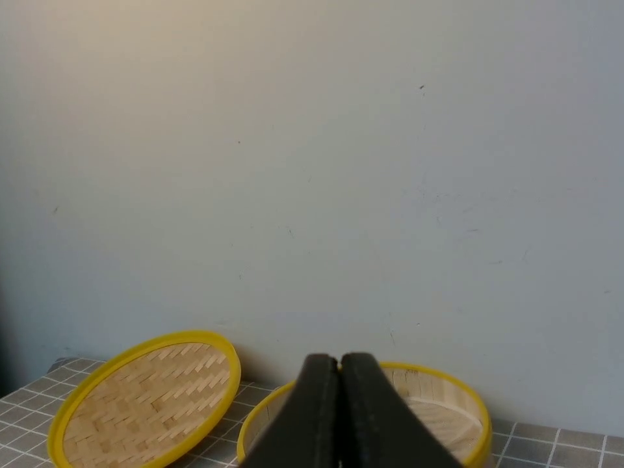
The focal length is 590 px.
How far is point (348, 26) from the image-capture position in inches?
25.22

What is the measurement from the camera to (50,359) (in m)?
1.162

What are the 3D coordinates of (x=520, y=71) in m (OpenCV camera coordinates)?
(0.200, -0.155, 0.568)

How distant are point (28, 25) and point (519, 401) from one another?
86.4 cm

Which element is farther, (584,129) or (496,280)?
(496,280)

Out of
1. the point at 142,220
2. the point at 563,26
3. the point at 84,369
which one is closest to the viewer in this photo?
the point at 563,26

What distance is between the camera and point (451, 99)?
60.8 centimetres

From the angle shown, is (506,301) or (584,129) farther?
(506,301)

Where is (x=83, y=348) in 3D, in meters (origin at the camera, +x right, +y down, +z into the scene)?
(-0.420, 0.210, 1.091)

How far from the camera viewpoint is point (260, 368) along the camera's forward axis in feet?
2.876

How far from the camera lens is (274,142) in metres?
0.734

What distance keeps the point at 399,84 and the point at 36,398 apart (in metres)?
0.817

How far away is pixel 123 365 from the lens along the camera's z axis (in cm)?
91.0

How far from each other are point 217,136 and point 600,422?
0.569 metres

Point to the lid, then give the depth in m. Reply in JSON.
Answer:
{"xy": [144, 402], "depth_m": 0.854}

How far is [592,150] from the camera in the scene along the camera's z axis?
0.558m

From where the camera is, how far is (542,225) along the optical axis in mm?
603

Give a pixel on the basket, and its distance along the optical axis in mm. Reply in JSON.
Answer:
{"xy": [431, 384], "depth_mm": 696}

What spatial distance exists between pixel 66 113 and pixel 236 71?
33.8cm
